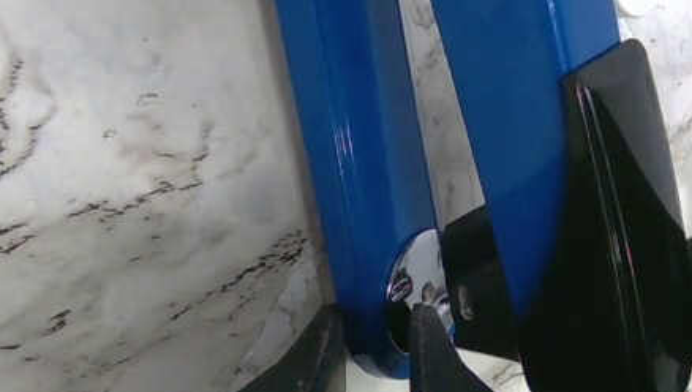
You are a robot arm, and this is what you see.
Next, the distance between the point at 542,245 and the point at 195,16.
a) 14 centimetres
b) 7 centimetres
b)

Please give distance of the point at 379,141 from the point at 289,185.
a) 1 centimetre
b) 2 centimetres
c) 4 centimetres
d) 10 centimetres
b)

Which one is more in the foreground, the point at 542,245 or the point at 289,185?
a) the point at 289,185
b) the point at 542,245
b)

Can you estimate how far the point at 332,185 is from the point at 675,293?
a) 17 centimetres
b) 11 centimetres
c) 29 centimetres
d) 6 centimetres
d)

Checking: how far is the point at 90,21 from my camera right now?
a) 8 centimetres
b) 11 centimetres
b)

